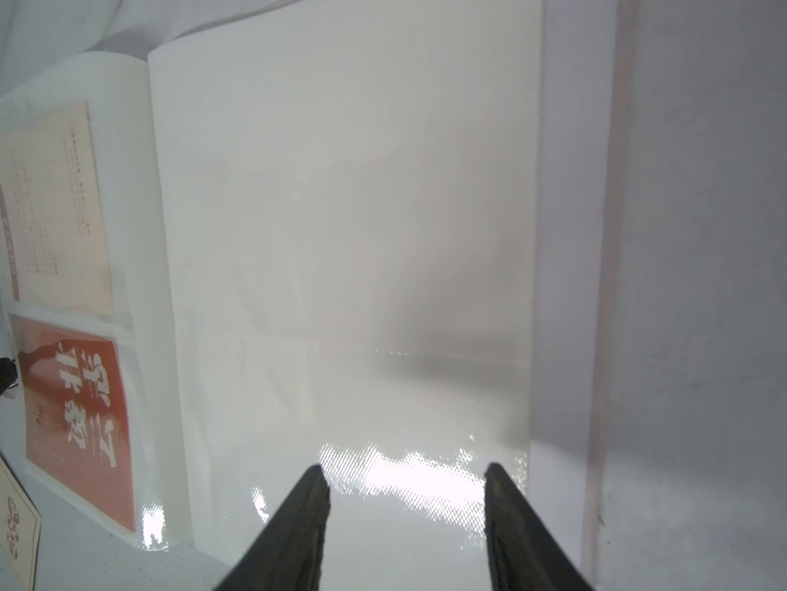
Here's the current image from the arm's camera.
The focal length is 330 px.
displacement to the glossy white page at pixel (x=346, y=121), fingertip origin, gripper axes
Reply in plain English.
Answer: 2.2 centimetres left, 8.7 centimetres up and 7.3 centimetres forward to reach the glossy white page at pixel (x=346, y=121).
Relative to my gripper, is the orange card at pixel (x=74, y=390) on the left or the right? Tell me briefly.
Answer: That's left.
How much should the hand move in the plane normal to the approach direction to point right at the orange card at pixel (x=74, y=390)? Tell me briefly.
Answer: Go 19.9 centimetres left and 4.9 centimetres down.
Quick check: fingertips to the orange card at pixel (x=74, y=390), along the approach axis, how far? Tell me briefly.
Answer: About 9.0 centimetres along the axis.
